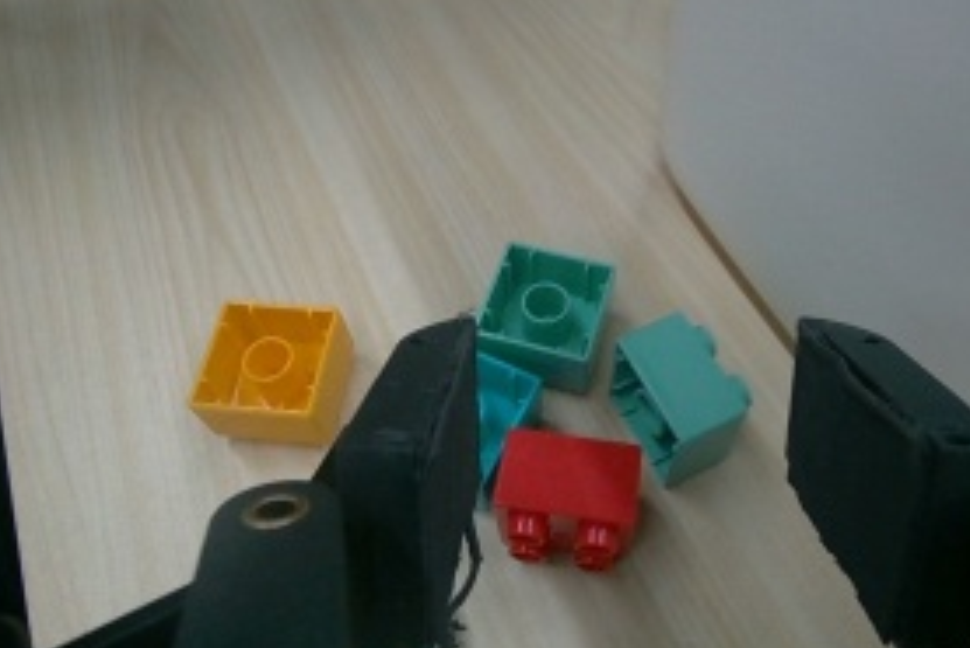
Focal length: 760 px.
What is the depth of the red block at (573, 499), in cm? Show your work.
Real size ≈ 3.1 cm
Edge pixels: (494, 491), (637, 507)
Size in the image = sqrt((637 - 494)^2 + (507 - 491)^2) = 144 px
Distance from the camera = focal length * real size / size in the image = 760 * 3.1 / 144 = 16.4 cm
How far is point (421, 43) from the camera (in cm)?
29.2
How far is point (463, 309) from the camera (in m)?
0.229
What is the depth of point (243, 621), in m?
0.055
